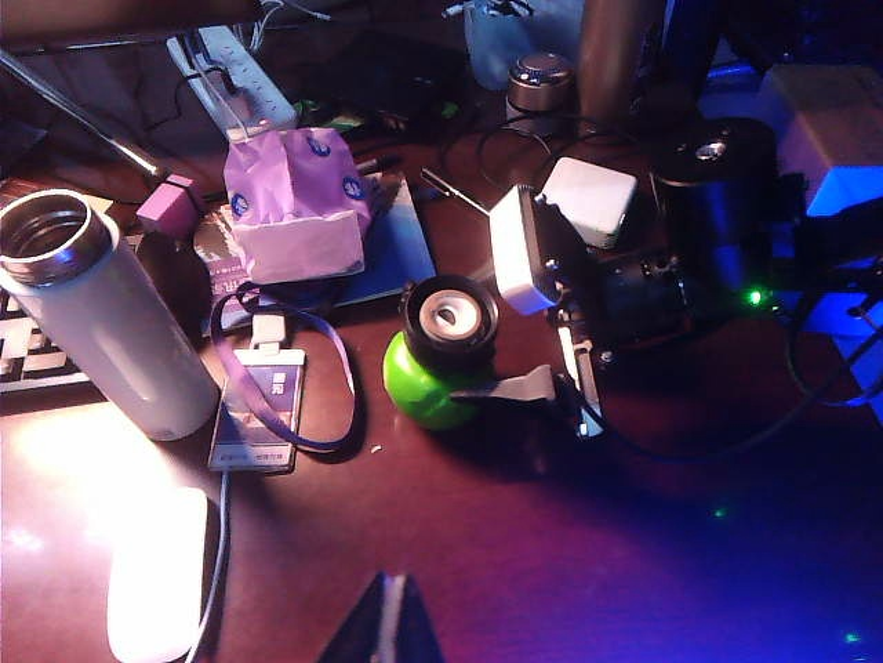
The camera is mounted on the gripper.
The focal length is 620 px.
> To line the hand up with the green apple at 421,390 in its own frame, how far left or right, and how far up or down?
0.015 m to the left, 0.162 m down
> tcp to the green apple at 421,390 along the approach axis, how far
roughly 0.290 m
